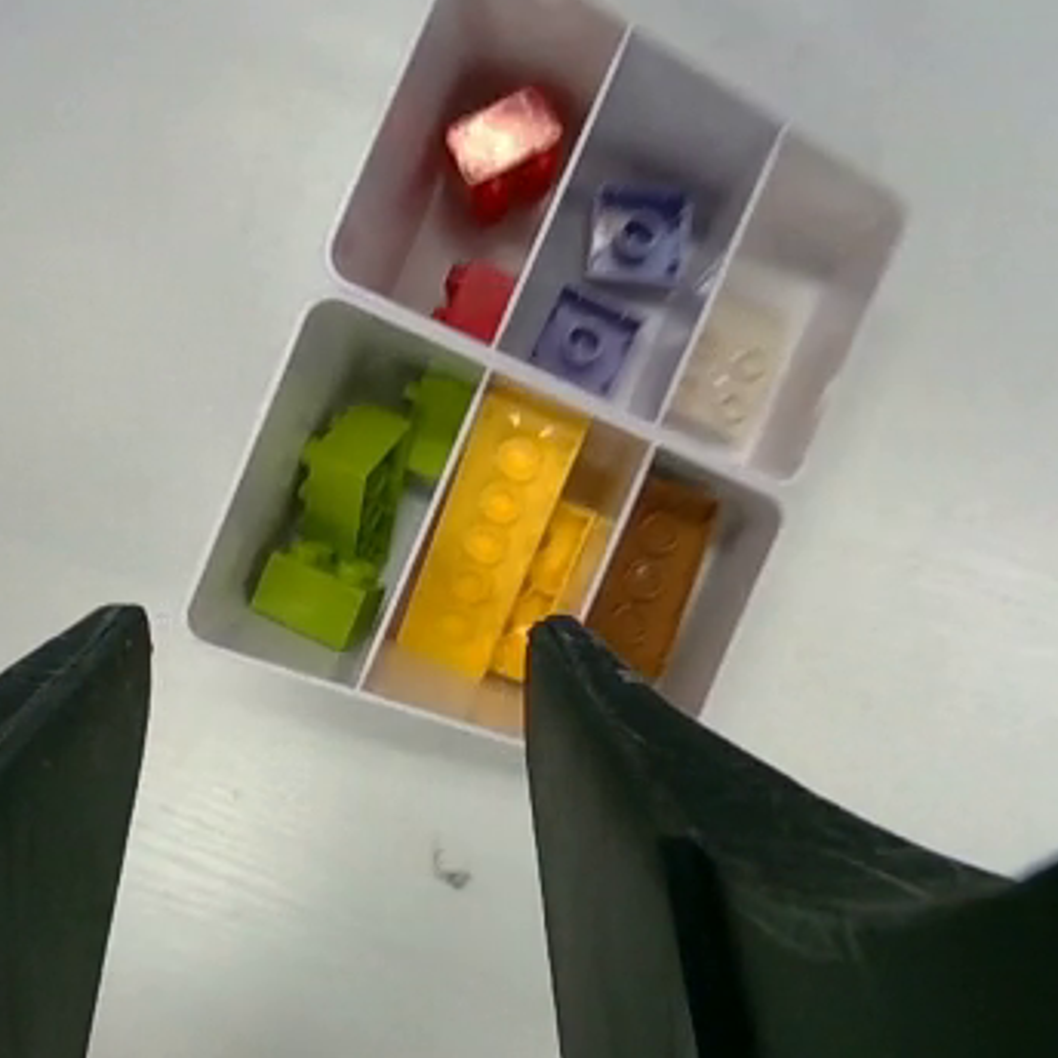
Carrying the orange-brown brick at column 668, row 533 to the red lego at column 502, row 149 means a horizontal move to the left in the frame.
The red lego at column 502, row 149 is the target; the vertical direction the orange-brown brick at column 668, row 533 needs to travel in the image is up.
